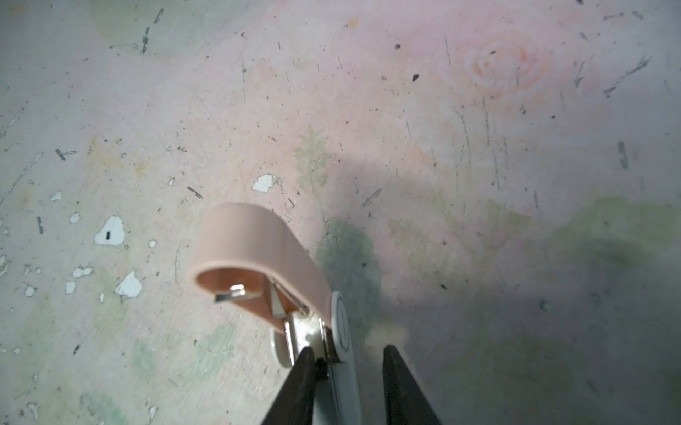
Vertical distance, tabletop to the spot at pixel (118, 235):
0 cm
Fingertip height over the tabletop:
2 cm
